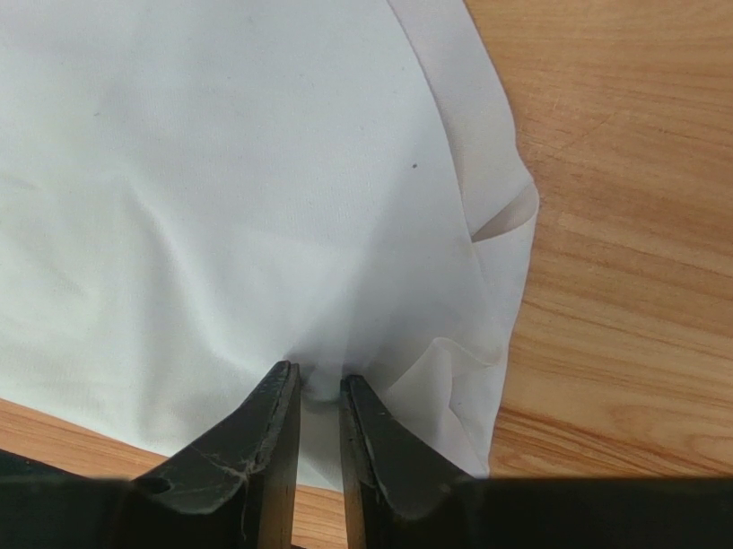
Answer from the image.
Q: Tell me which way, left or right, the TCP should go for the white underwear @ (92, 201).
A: Left
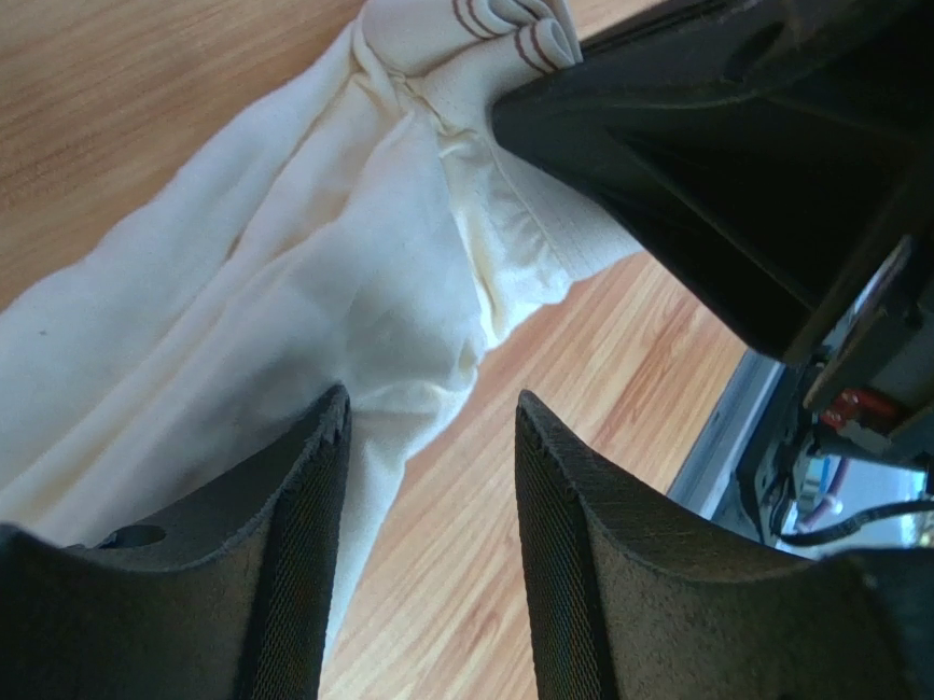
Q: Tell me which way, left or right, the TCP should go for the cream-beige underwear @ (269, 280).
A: Left
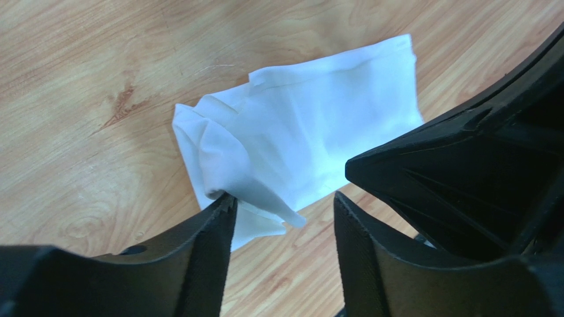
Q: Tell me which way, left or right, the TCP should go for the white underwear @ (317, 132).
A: Right
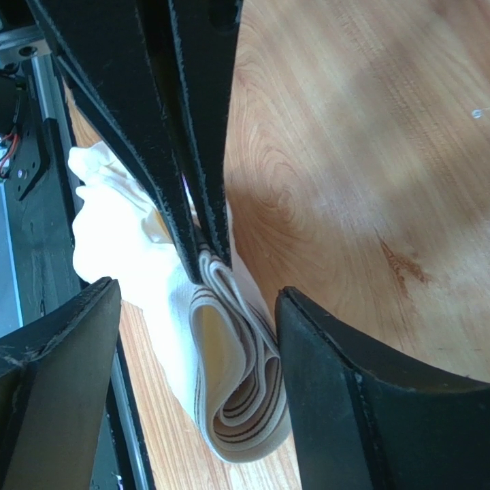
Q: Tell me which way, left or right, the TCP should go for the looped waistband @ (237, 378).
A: Right
